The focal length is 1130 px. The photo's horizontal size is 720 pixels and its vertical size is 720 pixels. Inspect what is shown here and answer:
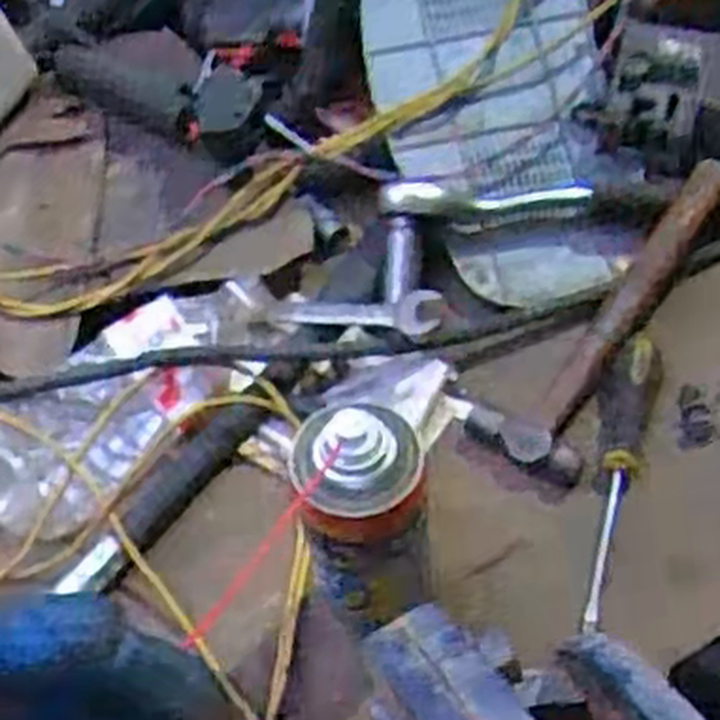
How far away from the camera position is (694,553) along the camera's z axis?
0.640m

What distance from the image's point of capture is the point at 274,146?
802 mm

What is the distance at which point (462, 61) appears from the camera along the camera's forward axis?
79.0 centimetres

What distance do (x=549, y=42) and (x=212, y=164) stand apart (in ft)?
0.824

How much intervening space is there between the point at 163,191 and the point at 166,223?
0.039m

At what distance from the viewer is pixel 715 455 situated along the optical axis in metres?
0.678

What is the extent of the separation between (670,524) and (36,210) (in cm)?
48.3

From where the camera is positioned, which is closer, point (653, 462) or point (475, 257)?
point (653, 462)

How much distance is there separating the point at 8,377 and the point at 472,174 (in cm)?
33.9

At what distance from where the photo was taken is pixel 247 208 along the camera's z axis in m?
0.766

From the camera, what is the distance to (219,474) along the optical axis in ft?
2.353

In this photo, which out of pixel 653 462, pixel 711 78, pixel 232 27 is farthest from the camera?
pixel 232 27

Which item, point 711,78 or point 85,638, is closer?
point 85,638

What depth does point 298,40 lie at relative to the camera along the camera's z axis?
83.2 cm

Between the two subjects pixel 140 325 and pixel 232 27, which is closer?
pixel 140 325

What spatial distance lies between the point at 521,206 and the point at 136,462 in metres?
0.300

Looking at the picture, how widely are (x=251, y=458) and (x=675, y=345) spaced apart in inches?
10.83

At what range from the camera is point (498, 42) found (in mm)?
789

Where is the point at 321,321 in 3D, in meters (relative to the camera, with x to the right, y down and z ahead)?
(-0.025, -0.025, 0.728)

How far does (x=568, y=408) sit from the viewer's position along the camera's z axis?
2.249ft

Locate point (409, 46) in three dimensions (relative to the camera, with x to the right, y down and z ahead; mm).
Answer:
(35, -222, 801)

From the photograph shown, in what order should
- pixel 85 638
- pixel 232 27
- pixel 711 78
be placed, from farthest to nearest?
pixel 232 27 > pixel 711 78 > pixel 85 638

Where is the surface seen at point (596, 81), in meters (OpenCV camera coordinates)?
(0.159, -0.187, 0.764)
